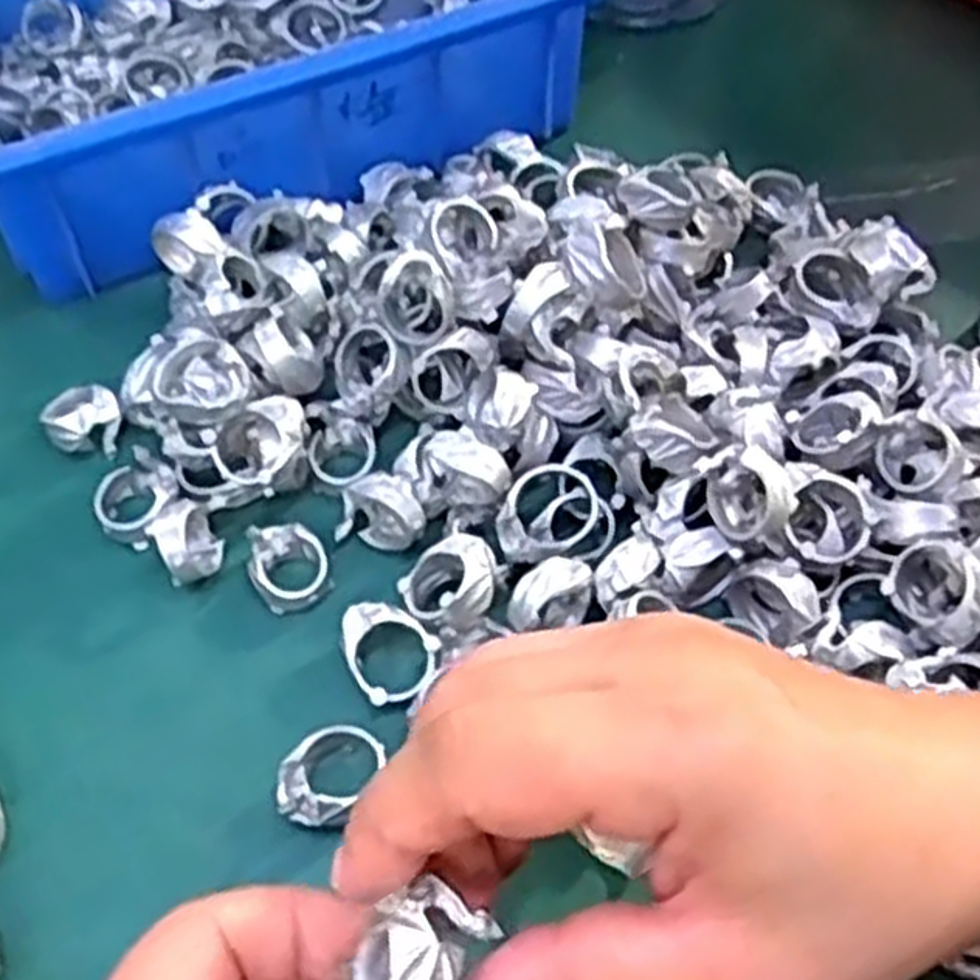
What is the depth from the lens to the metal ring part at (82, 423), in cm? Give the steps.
Edge pixels: (37, 419), (123, 419)
Real size across the view ≈ 2.8 cm
Apparent size = 123 - 37 = 86 px
Focal length ≈ 1170 px
Distance from the camera = focal length · real size / apparent size = 1170 · 2.8 / 86 = 38.1 cm
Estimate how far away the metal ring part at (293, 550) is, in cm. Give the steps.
Edge pixels: (289, 523), (289, 613)
Real size across the view ≈ 2.7 cm
Apparent size = 613 - 523 = 90 px
Distance from the camera = focal length · real size / apparent size = 1170 · 2.7 / 90 = 35.1 cm
